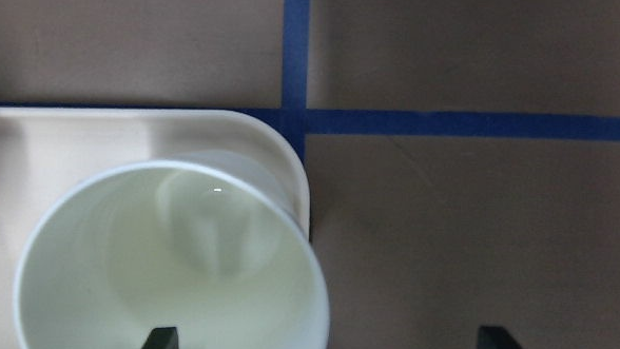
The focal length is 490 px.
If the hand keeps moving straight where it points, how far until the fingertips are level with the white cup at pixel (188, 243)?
0.046m

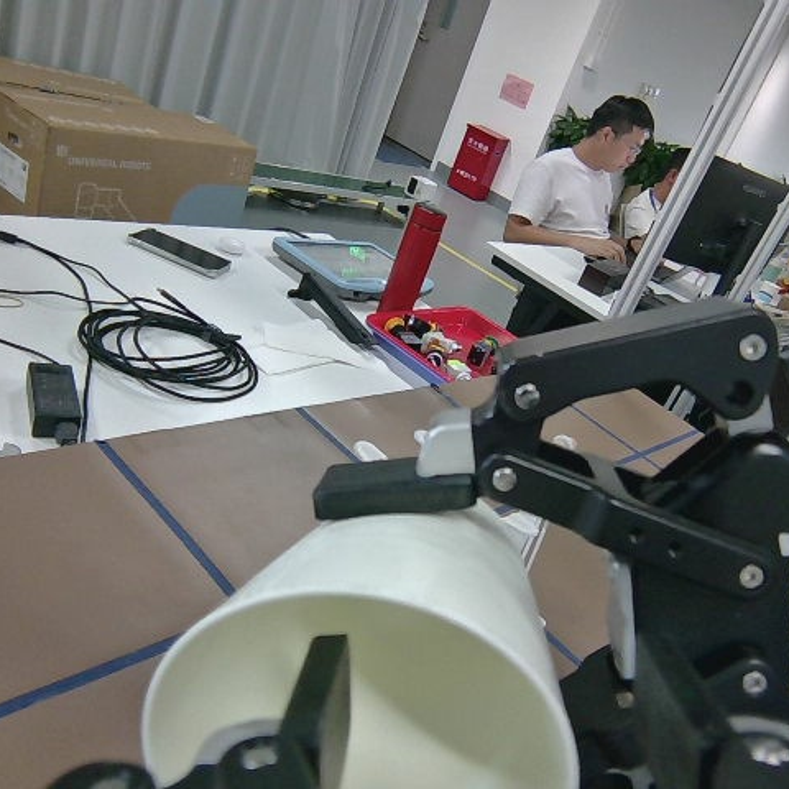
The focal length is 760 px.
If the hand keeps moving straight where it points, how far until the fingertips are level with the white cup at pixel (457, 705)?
0.015m

